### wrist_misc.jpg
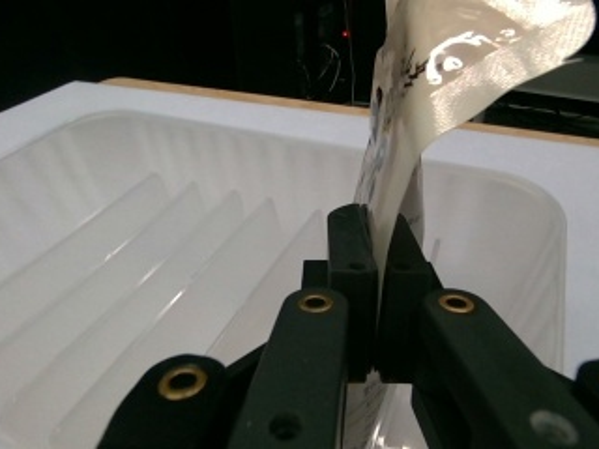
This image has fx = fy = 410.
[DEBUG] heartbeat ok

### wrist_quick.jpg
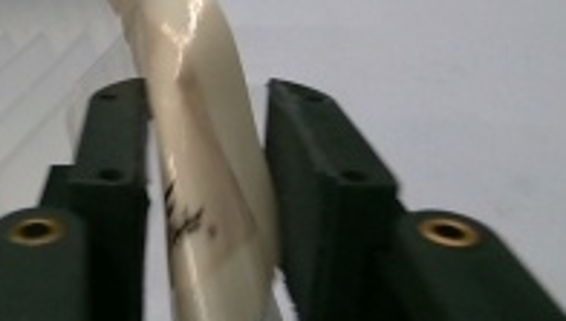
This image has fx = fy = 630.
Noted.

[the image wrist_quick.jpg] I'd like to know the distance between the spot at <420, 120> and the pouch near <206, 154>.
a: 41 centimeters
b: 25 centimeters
b: 25 centimeters
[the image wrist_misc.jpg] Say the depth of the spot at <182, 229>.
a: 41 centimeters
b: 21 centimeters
b: 21 centimeters
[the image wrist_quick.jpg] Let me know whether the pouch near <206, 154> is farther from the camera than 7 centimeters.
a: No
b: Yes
b: Yes
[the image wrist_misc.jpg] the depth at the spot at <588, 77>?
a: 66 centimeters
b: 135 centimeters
b: 135 centimeters
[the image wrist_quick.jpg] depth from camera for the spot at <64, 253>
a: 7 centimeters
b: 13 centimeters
a: 7 centimeters
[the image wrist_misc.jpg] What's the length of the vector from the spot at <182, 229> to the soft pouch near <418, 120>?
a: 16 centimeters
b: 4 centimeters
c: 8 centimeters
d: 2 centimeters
a: 16 centimeters
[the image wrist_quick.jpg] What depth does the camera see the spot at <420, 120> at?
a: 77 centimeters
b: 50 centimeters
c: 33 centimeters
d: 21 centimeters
c: 33 centimeters
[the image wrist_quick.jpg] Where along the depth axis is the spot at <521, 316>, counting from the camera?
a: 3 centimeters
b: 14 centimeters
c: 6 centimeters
c: 6 centimeters
